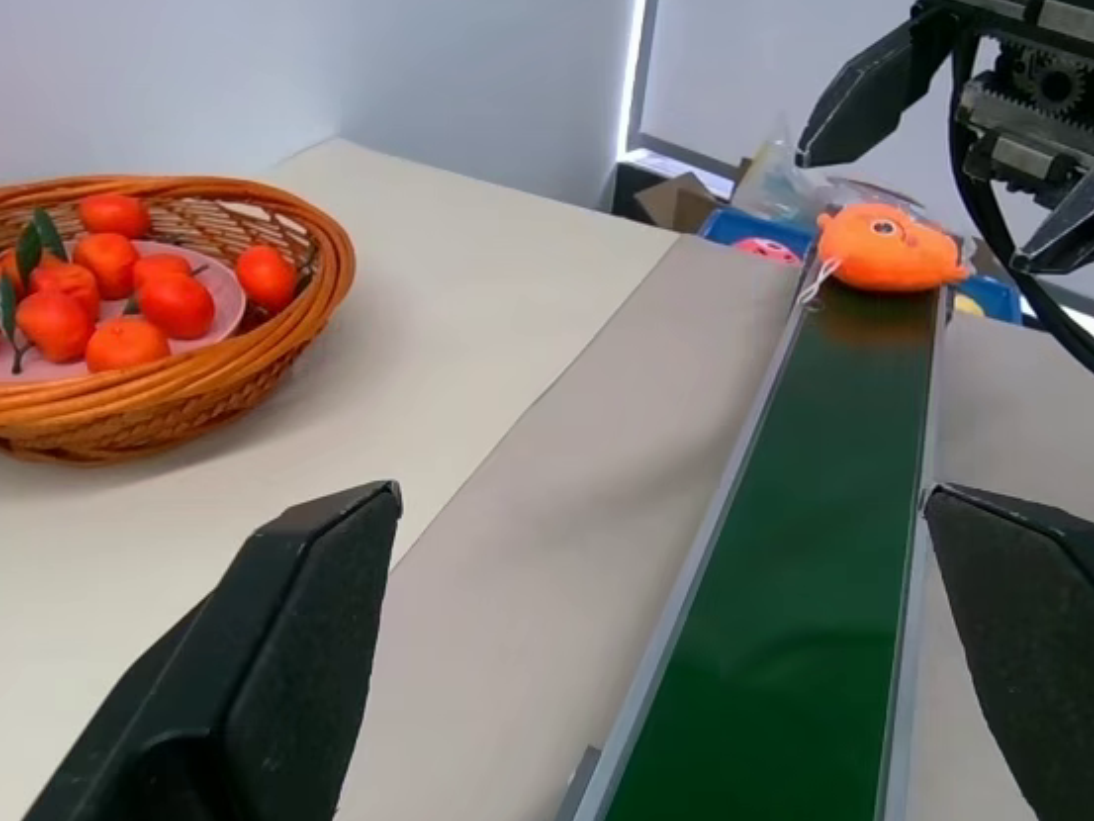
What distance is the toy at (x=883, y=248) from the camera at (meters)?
Looks like 0.49 meters.
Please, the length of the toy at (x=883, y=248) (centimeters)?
Estimated 9 centimeters.
